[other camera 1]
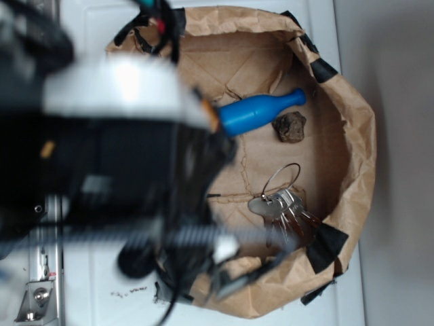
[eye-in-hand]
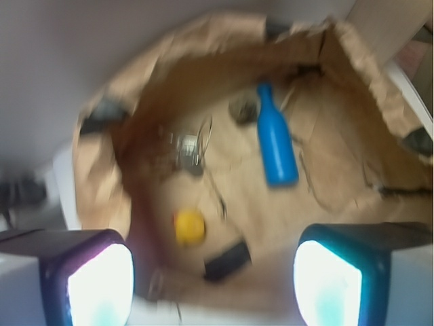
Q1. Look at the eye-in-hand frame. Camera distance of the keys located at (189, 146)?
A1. 25.1 centimeters

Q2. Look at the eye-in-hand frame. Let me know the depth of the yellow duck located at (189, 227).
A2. 21.8 centimeters

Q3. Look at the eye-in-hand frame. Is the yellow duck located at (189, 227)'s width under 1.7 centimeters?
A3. No

